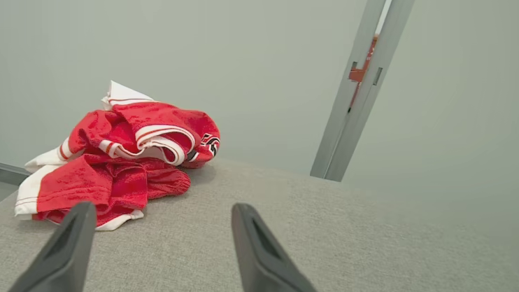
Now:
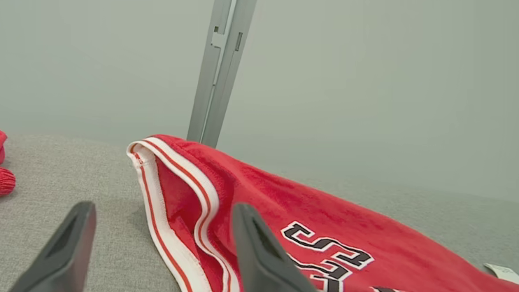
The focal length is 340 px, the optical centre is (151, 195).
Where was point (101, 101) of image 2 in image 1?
[231, 128]
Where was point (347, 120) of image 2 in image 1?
[494, 164]
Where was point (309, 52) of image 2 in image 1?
[455, 92]
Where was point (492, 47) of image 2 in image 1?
out of view
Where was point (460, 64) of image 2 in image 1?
out of view
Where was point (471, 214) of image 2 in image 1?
out of view
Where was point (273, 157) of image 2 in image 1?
[403, 196]
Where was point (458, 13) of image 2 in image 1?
out of view
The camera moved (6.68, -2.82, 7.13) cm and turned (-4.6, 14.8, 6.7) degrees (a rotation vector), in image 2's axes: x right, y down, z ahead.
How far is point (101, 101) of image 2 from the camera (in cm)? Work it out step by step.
Same point in image 1: (231, 128)
Lens distortion: small
With the camera's turn undone = (231, 128) rotated by (4.6, -14.8, -6.7) degrees = (133, 97)
Shift in x = 133 − 101 = 32 px
Pixels from centre = 133 − 151 = -18 px
Depth = (focal length × move right − pixels from centre × move ahead) ÷ shift = (340 × 6.68 − (-18) × 7.13) ÷ 32 = (2271.2 − (-128.34)) ÷ 32 = 2399.54 ÷ 32 = 75.0 cm
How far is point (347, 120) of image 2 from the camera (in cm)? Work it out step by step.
Same point in image 1: (494, 164)
Lens distortion: too large to triangulate
Depth by eye ≈ 74.8 cm
